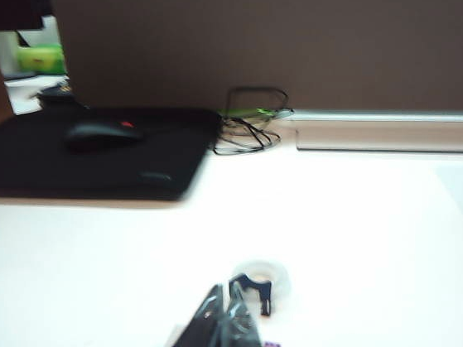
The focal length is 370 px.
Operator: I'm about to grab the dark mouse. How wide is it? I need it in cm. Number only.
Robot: 4.0
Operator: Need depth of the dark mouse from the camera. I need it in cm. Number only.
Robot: 52.1
